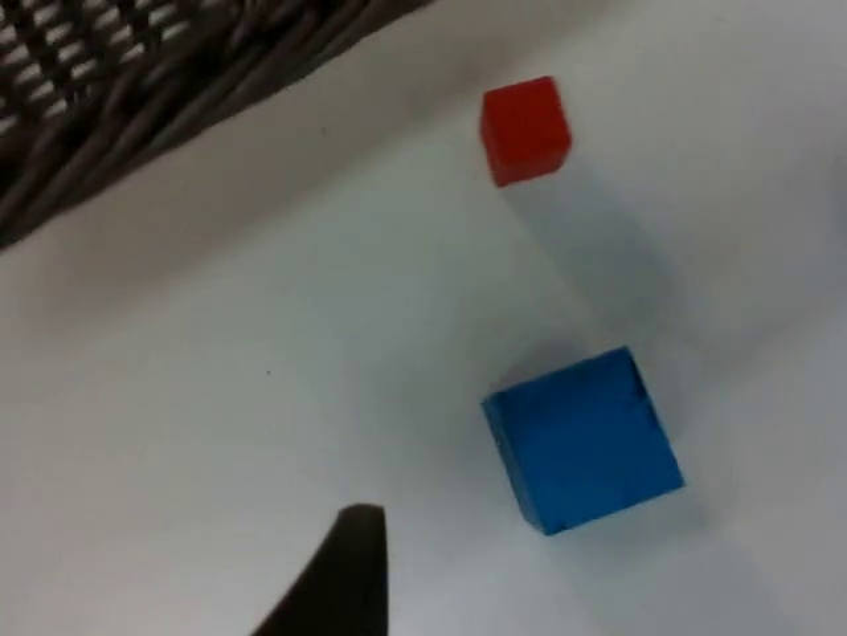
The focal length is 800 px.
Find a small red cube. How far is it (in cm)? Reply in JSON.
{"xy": [526, 129], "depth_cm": 30.1}
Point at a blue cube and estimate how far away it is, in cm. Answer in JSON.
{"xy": [582, 439], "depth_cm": 26.2}
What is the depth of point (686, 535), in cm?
30.6
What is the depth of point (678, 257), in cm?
32.4
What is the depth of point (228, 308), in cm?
31.6
